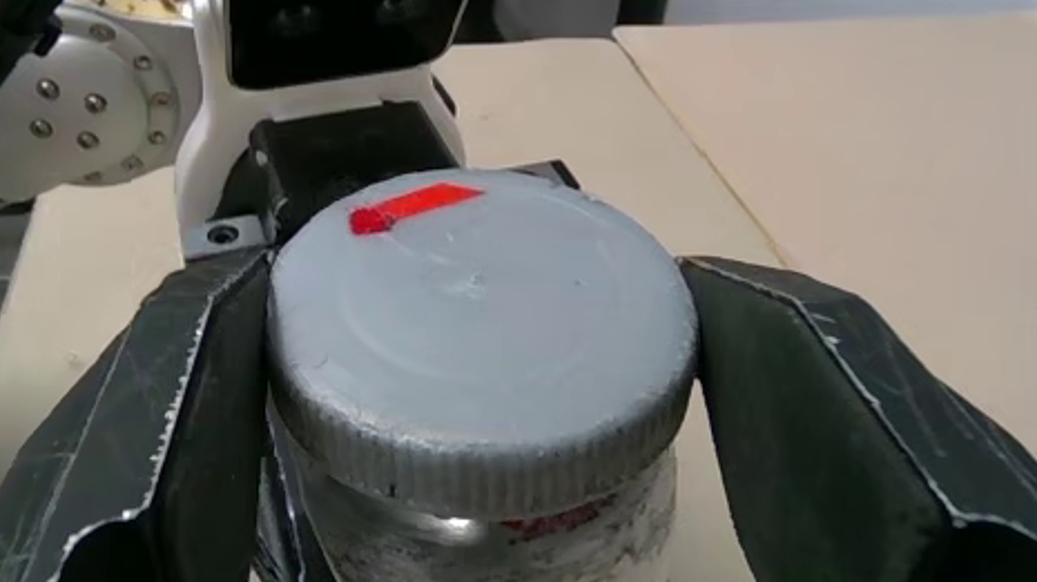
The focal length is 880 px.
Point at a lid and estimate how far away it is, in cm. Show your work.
Position in the image: (485, 331)
Opposite edges: (270, 335), (693, 354)
Apparent span = √((693 - 270)² + (354 - 335)²) = 423 px
Actual span ≈ 4.3 cm
Depth = focal length · actual span / apparent span = 880 · 4.3 / 423 = 8.9 cm
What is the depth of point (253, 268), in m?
0.097
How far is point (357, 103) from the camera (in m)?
0.172
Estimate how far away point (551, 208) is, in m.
0.108
